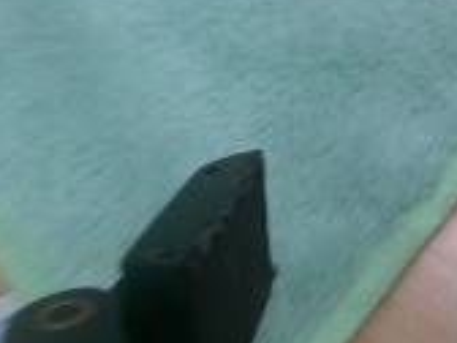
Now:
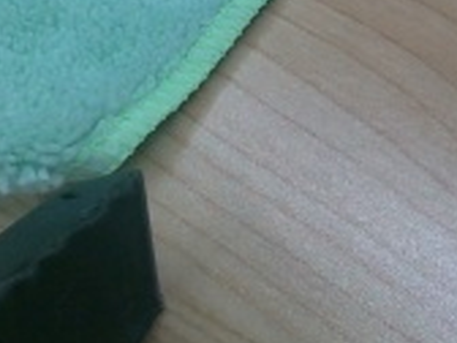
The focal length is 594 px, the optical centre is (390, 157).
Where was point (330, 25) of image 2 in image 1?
out of view
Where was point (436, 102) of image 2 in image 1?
out of view
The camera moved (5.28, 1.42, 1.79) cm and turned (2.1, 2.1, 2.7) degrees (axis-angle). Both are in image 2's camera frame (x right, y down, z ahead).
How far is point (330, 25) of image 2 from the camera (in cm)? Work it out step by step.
Same point in image 1: out of view, so can't triangulate
Estimated depth: about 12.3 cm
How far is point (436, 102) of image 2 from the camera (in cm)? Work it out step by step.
Same point in image 1: out of view, so can't triangulate
Estimated depth: about 11.5 cm
